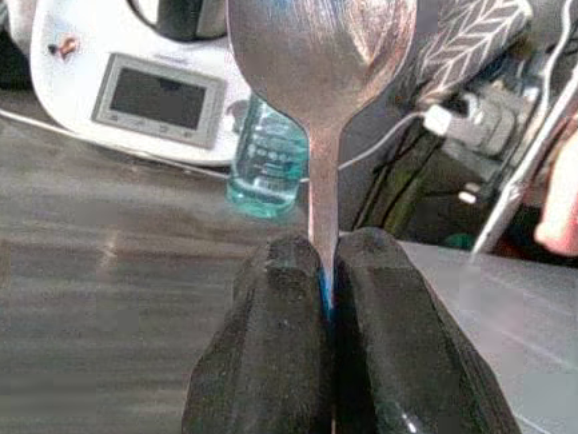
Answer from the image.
| viewer distance to the spot at pixel (561, 291) | 56.6 centimeters |
| the spot at pixel (310, 90) distance from lens | 12.0 centimeters |
| depth at the spot at pixel (515, 64) | 68.1 centimeters |
| the spot at pixel (180, 303)/the spot at pixel (243, 227) farther from lens | The spot at pixel (243, 227) |
| the spot at pixel (76, 238)-the spot at pixel (519, 142) closer to camera | The spot at pixel (76, 238) |
| Distance (the spot at pixel (310, 90), the spot at pixel (76, 238)) | 30.5 centimeters |
| straight-line distance the spot at pixel (519, 142) to the spot at pixel (515, 64) | 13.6 centimeters |
